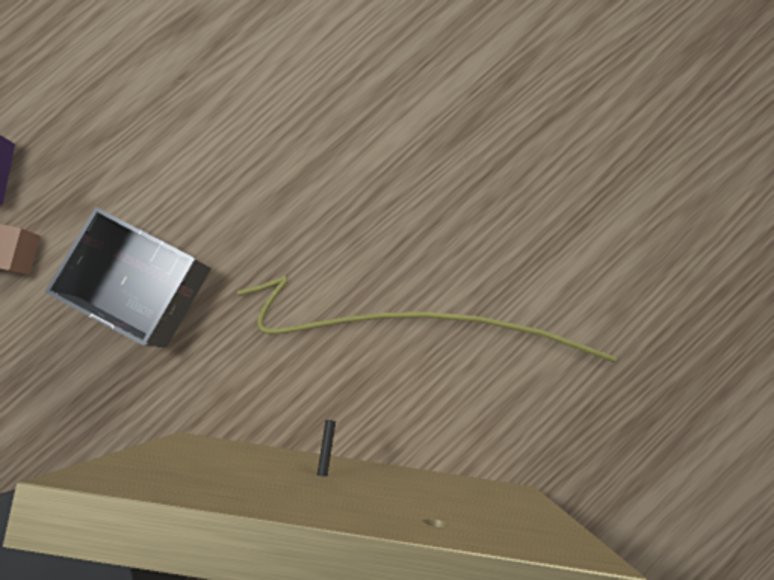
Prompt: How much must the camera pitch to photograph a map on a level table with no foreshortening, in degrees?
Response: about 7°

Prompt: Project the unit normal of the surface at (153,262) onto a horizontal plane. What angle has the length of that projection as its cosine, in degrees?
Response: about 90°

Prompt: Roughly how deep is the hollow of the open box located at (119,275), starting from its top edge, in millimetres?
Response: about 31 millimetres

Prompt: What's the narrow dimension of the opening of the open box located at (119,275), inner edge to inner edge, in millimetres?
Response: about 51 millimetres

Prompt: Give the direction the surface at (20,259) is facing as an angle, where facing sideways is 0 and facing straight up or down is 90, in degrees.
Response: about 1°

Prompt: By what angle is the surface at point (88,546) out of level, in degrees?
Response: about 0°

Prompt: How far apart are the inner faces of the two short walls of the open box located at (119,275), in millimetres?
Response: about 61 millimetres

